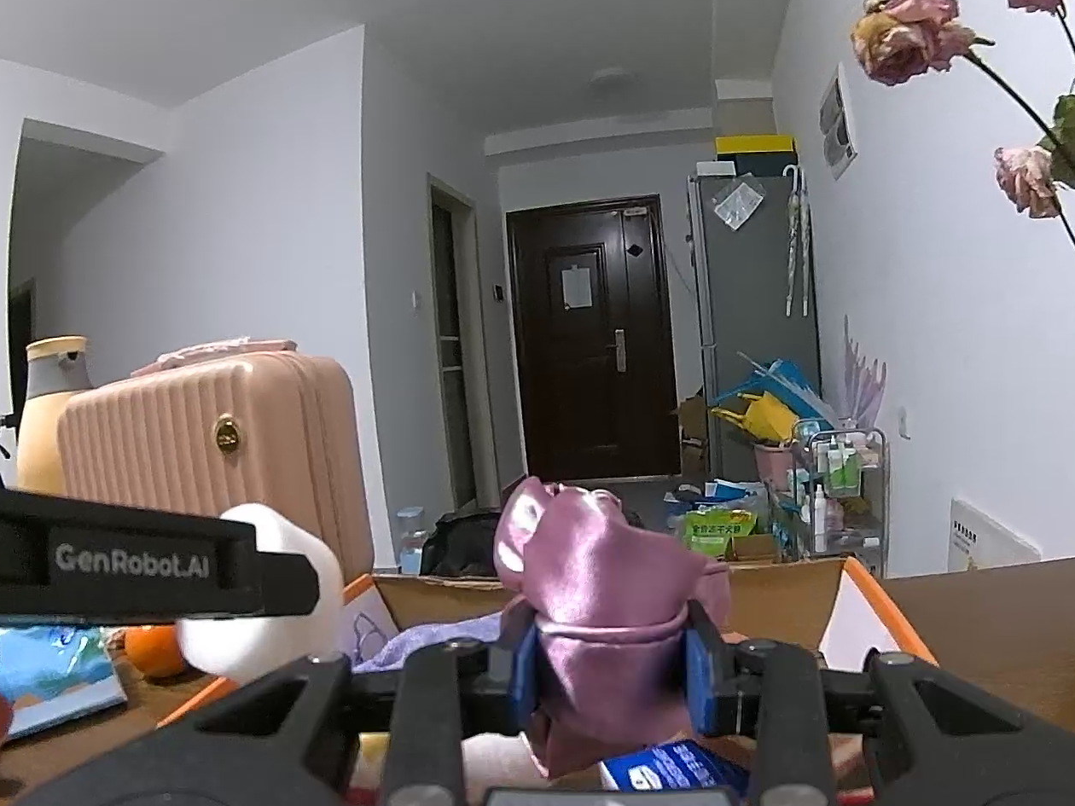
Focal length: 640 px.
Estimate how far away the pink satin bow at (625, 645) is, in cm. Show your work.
True size ≈ 5.4 cm
Endpoints: (596, 491), (645, 745)
Size in the image = sqrt((645 - 596)^2 + (745 - 491)^2) = 259 px
Distance from the camera = focal length * true size / size in the image = 640 * 5.4 / 259 = 13.3 cm
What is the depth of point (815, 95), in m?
2.207
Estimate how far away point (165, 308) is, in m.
2.716
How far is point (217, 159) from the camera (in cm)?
255.8
